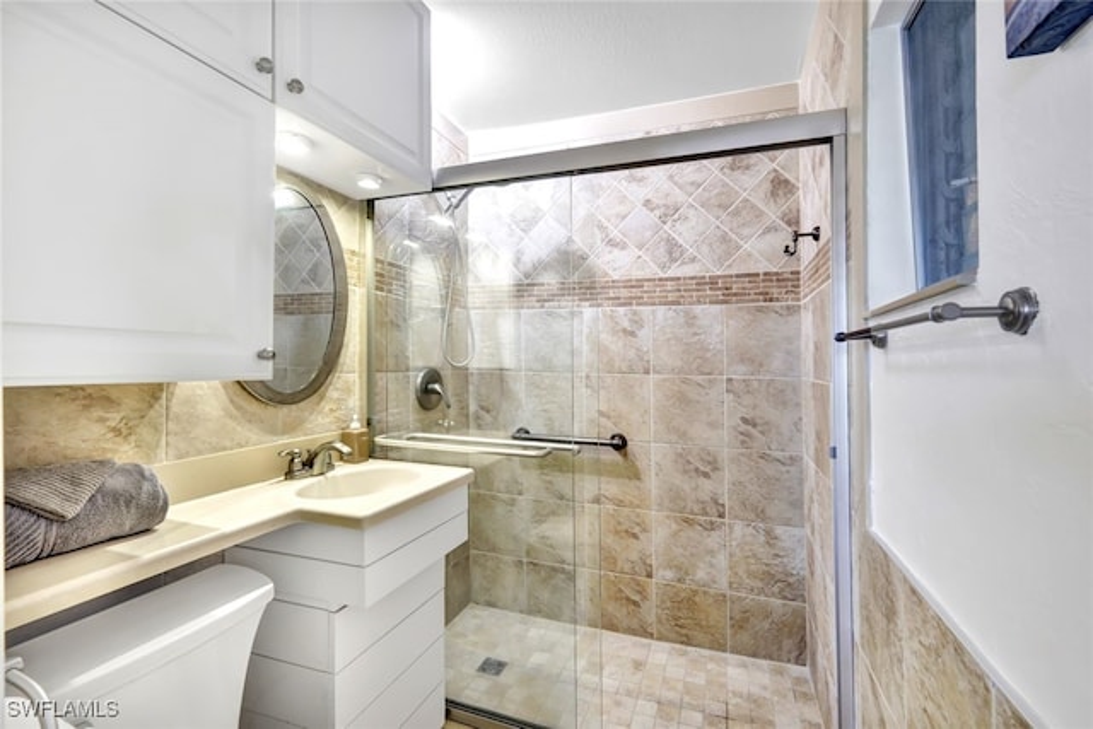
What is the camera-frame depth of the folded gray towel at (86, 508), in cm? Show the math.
Opposite edges: (5, 531), (164, 488)
True span parallel to the image plane: about 32.7 cm
Apparent span = sqrt((164 - 5)^2 + (531 - 488)^2) = 165 px
Focal length: about 470 px
Distance from the camera = focal length * true span / apparent span = 470 * 32.7 / 165 = 93.1 cm
